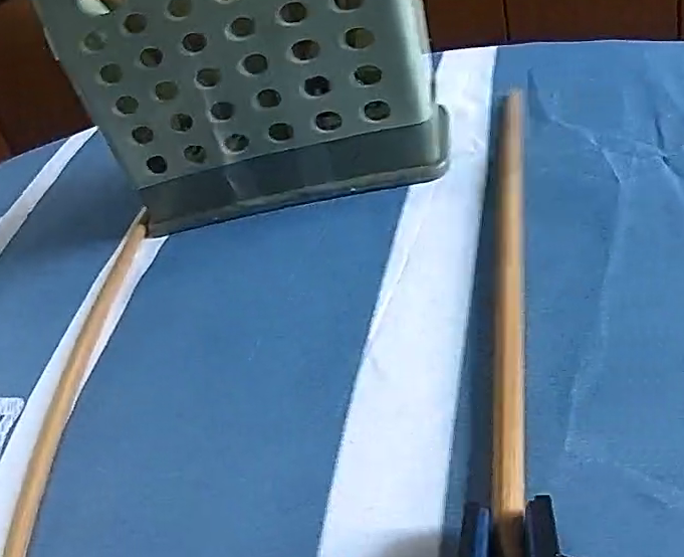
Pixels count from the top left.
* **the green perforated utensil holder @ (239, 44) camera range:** 7.8 in
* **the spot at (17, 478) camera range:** 7.2 in
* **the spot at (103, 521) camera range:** 6.2 in
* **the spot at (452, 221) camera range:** 8.1 in
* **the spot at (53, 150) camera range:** 15.8 in
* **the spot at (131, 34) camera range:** 7.8 in
